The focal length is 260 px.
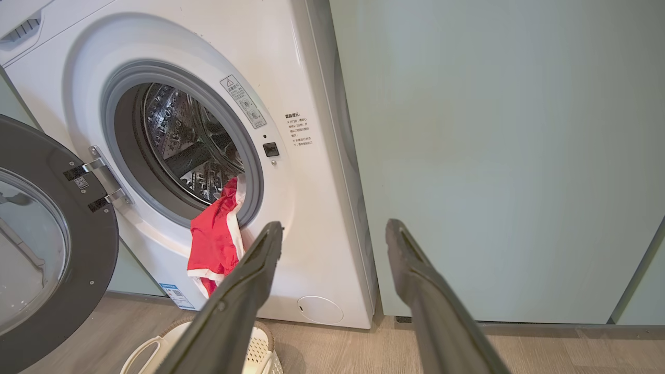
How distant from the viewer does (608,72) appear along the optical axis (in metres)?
0.256

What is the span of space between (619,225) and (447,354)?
1.561ft

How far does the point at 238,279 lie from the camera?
0.071 m

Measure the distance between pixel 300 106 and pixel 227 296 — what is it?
0.309 m

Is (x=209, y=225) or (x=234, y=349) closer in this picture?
(x=234, y=349)

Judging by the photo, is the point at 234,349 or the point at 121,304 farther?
the point at 121,304

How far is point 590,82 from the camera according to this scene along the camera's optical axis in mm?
265

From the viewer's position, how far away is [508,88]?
285mm

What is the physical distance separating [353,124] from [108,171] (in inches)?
20.96

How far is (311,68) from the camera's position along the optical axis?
31.7 centimetres

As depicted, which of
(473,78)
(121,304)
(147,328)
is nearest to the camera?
(473,78)

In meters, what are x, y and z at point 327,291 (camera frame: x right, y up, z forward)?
(-0.009, -0.224, 0.542)

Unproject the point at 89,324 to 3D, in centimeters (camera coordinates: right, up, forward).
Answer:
(-83.6, -47.1, 82.9)

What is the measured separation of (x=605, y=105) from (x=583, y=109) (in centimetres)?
2.3

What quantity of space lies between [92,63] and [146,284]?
0.617m

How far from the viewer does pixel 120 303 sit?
2.897 feet

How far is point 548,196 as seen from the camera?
1.114 feet

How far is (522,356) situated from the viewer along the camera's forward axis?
0.501 metres

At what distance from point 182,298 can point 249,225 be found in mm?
415

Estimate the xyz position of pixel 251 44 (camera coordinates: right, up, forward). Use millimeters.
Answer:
(-101, 178, 314)

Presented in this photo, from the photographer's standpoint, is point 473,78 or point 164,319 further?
point 164,319

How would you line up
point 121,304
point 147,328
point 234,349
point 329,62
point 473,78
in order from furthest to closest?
point 121,304 > point 147,328 > point 329,62 > point 473,78 > point 234,349

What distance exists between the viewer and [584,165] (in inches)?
12.22
